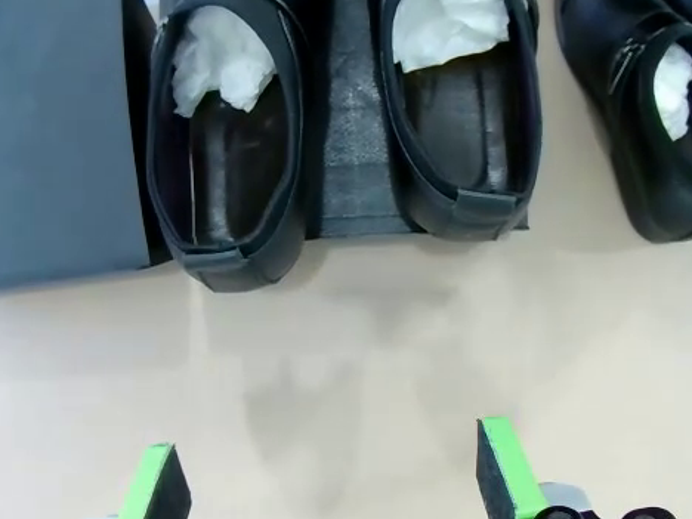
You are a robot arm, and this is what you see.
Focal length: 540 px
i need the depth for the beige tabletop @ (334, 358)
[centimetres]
About 35.9 centimetres
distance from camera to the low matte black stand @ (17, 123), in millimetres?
About 308 millimetres
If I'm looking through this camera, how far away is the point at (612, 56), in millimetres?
About 312 millimetres
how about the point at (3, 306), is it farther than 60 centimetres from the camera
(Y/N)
N
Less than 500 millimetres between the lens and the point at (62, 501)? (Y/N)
Y
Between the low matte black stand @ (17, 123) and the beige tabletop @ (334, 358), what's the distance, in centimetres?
About 27.4 centimetres
